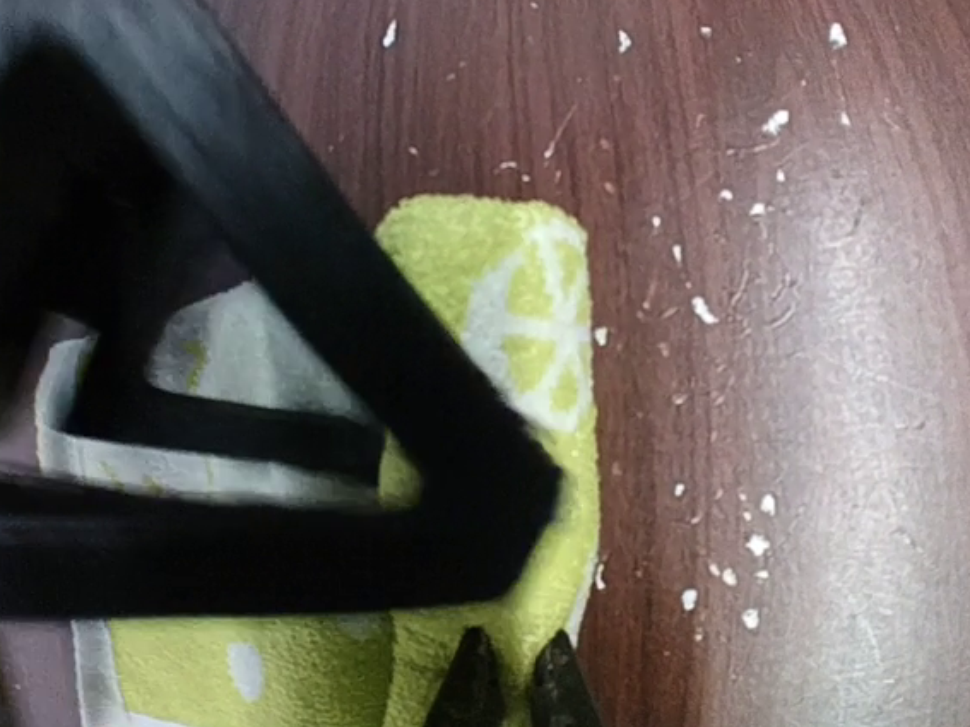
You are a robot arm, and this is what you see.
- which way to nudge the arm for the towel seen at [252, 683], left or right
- Left.
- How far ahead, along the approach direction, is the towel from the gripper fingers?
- Around 0.5 cm.
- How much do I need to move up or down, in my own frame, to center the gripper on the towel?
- Down 2.7 cm.
